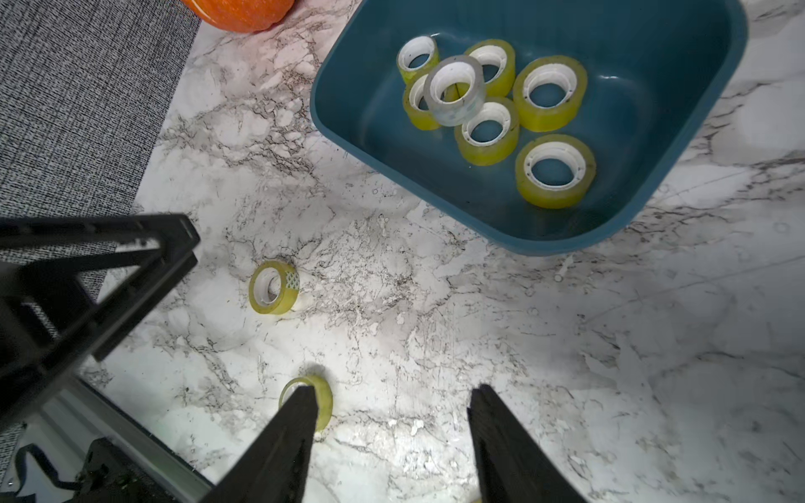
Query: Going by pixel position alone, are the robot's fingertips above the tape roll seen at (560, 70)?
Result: no
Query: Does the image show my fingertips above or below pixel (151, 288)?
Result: below
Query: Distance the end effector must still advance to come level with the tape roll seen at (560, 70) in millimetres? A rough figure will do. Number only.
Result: 179
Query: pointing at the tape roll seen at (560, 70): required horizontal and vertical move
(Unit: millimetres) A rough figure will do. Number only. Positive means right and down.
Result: (+122, -103)
